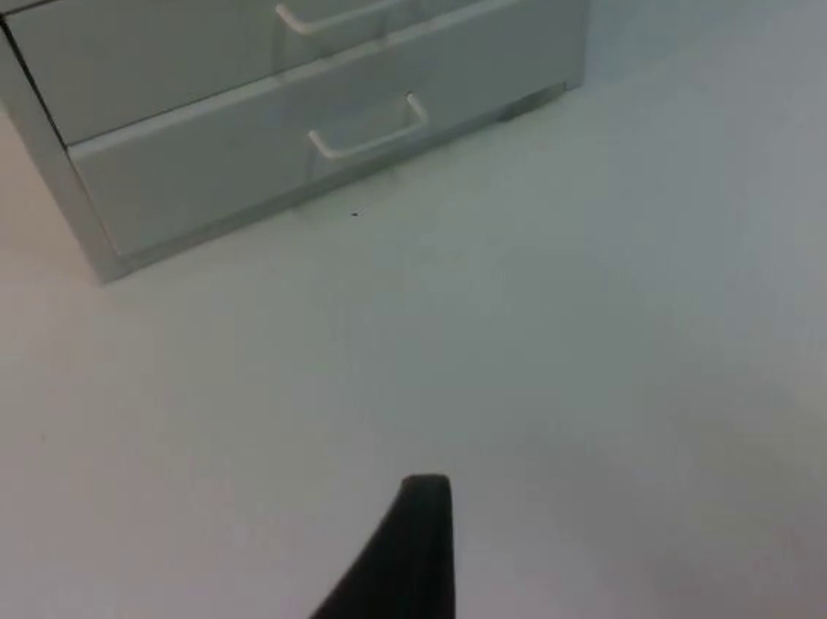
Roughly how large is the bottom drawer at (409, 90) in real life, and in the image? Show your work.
True size: about 31.7 cm
Edges: (93, 203), (580, 29)
Apparent size = sqrt((580 - 93)^2 + (203 - 29)^2) = 517 px
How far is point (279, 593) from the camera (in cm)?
40.1
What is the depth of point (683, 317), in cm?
49.9
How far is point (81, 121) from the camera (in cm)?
44.7
